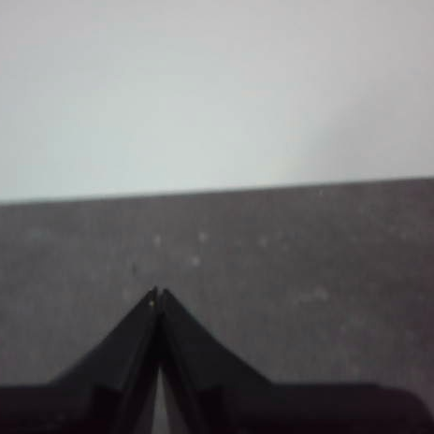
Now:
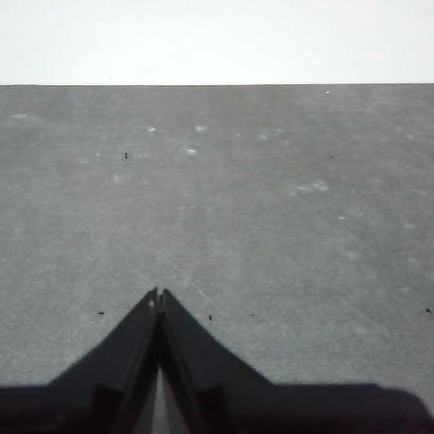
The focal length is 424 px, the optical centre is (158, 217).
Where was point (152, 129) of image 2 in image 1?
[158, 239]
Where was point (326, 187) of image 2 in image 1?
[327, 295]
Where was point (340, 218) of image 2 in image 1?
[342, 328]
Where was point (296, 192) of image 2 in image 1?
[298, 301]
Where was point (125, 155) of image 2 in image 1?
[133, 269]
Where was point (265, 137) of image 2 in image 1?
[265, 243]
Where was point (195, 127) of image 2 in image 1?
[199, 235]
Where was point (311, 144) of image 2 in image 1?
[310, 248]
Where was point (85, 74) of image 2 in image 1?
[95, 187]
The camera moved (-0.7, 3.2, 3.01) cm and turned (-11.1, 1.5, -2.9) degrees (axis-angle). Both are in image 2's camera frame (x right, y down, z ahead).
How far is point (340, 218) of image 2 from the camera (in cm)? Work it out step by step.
Match in image 1: (342, 328)
Lens distortion: small
With the camera's turn undone = (342, 328) rotated by (11.1, -1.5, 2.9) degrees = (320, 251)
Parallax in y = 251 − 218 = 33 px
Pixels from centre = 251 − 217 = 34 px
Depth = (focal length × move down − pixels from centre × move ahead) / parallax = (424 × 3.2 − 34 × 3.01) / 33 = (1356.8 − 102.34) / 33 = 1254.46 / 33 = 38.0 cm
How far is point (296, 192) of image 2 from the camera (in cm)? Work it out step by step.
Match in image 1: (298, 301)
Lens distortion: small
With the camera's turn undone = (298, 301) rotated by (11.1, -1.5, 2.9) degrees = (281, 224)
Parallax in y = 224 − 192 = 32 px
Pixels from centre = 224 − 217 = 7 px
Depth = (focal length × move down − pixels from centre × move ahead) / parallax = (424 × 3.2 − 7 × 3.01) / 32 = (1356.8 − 21.07) / 32 = 1335.73 / 32 = 41.7 cm
